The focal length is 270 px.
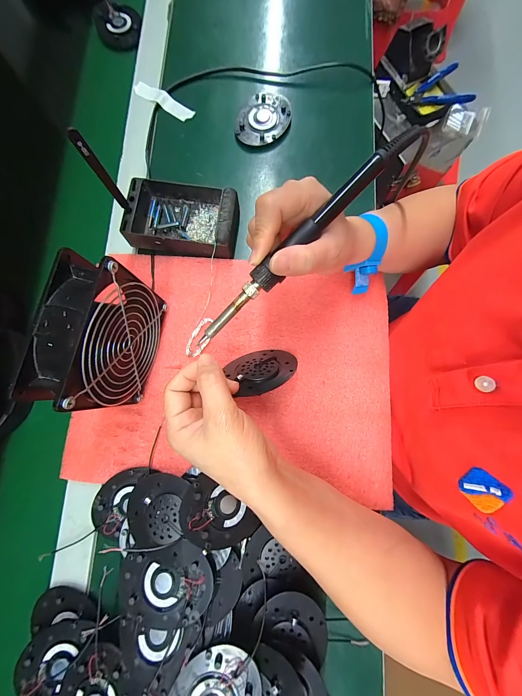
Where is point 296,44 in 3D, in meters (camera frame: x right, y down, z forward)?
(0.051, -0.439, 0.384)

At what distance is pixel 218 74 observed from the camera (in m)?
0.374

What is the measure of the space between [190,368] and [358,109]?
0.420m

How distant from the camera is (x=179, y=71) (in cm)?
37.6

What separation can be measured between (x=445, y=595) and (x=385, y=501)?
0.076 metres

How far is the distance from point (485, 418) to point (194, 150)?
43.8cm

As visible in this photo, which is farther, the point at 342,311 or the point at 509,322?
the point at 342,311

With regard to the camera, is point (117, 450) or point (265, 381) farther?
point (117, 450)

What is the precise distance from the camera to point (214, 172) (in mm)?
352

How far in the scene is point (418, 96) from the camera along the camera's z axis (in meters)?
0.471

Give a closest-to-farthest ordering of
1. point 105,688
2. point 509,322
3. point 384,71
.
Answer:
point 509,322, point 105,688, point 384,71

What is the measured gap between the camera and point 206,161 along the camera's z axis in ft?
1.167

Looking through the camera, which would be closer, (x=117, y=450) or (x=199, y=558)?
(x=199, y=558)

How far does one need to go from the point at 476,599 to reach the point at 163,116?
60.1cm

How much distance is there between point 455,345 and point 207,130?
0.402 m

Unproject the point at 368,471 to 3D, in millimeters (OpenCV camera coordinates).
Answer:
(112, 129, 276)

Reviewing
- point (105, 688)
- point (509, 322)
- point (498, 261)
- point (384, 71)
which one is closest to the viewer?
point (509, 322)

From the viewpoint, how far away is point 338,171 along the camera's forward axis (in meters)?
0.354

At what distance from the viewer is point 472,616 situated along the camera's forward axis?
0.181 m

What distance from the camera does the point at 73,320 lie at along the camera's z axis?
0.191 metres

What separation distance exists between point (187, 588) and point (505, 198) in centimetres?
44.0

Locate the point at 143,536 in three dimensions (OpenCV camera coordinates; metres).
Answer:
(-0.109, 0.176, 0.247)

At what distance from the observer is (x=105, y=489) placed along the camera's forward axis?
27.8 cm
